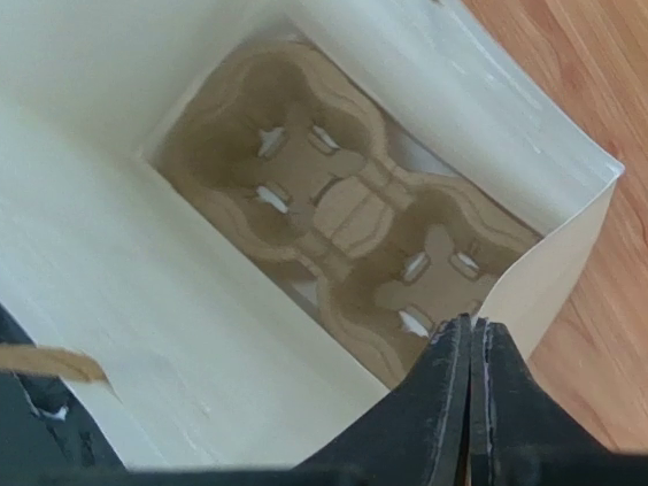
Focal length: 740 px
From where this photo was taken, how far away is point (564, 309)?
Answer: 42.5 centimetres
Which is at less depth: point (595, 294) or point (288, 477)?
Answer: point (288, 477)
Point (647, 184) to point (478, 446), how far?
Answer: 38.9 centimetres
